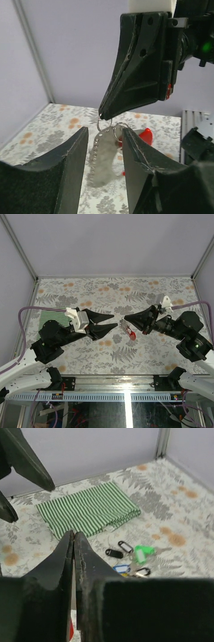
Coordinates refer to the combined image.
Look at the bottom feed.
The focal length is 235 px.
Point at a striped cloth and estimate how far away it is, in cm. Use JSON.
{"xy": [89, 507], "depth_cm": 74.1}
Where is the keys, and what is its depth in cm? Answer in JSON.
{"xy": [139, 556], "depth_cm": 58.9}
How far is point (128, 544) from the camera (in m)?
0.631
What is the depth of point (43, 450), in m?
0.817
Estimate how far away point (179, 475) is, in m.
0.860
